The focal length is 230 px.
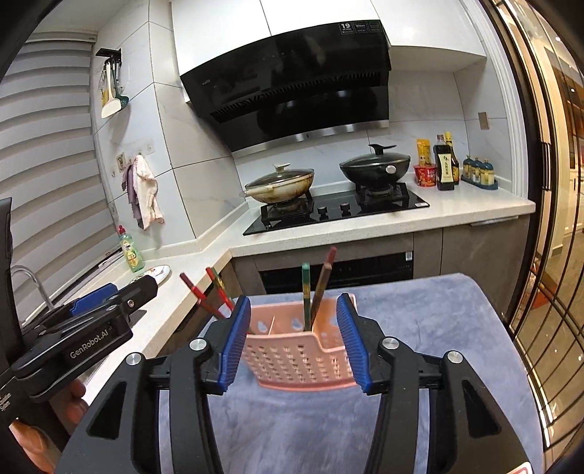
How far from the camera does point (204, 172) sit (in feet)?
3.165

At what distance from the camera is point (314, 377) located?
30.0cm

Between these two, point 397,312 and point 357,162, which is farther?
point 357,162

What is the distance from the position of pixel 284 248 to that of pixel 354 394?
570 mm

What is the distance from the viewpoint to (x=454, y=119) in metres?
0.929

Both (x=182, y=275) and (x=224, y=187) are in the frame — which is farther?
(x=224, y=187)

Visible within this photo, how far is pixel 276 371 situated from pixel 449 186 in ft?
3.448

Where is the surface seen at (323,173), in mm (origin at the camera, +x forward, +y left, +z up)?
(1228, -170, 407)

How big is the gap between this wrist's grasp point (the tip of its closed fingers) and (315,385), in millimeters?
261

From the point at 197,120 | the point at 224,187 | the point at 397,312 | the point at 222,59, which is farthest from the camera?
the point at 224,187

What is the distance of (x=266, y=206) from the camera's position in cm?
101.5

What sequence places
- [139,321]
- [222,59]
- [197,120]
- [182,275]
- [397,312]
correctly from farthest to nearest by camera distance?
[197,120], [222,59], [139,321], [397,312], [182,275]

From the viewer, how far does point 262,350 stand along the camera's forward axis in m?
0.288

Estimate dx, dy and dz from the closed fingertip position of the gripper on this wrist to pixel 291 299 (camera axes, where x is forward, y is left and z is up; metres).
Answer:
(0.435, 0.007, -0.103)

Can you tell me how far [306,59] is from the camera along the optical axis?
26.59 inches

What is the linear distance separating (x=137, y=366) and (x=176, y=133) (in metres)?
0.965

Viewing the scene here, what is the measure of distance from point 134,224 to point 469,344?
1.270m

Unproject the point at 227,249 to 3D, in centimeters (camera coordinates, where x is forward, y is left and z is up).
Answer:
(82.9, 25.1, -1.7)

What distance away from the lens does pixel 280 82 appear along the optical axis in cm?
76.5

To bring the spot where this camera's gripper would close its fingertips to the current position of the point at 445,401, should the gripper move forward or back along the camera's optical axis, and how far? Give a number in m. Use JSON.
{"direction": "back", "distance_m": 0.079}

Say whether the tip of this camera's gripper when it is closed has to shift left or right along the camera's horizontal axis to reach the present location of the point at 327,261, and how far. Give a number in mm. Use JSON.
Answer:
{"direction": "right", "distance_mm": 42}

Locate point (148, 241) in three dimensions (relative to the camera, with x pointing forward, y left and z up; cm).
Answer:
(91.6, 69.4, 1.4)

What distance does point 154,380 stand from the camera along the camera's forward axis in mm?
63

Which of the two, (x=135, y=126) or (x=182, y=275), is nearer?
(x=182, y=275)

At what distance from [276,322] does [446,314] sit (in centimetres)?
33.4

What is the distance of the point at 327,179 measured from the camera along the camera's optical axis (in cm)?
124.0

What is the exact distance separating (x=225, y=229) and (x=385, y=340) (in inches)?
41.78
